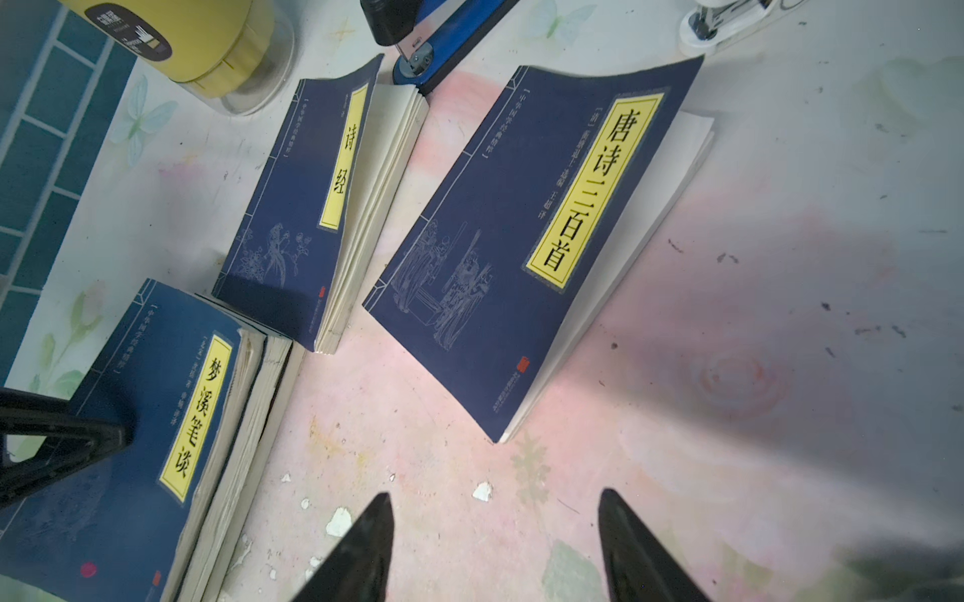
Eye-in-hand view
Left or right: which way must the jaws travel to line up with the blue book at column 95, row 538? Left
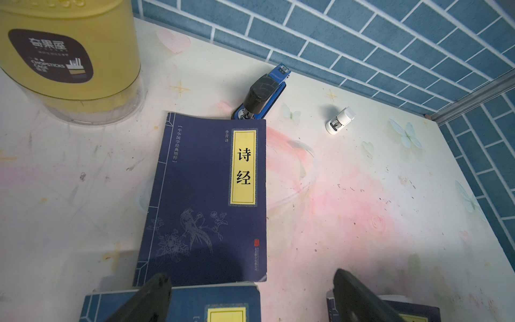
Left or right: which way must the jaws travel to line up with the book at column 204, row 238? Left
